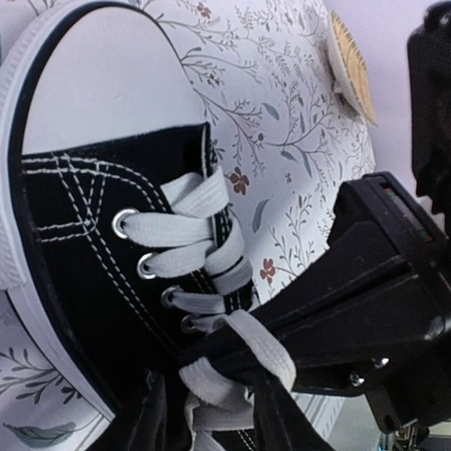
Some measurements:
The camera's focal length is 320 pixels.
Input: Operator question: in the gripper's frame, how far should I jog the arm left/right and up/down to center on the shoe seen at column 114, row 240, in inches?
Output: left 1.1, up 1.8
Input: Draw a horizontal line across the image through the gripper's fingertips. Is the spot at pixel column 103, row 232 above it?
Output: yes
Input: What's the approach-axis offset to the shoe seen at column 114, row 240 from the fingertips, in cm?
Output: 1.5
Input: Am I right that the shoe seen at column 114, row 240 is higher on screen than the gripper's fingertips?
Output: yes
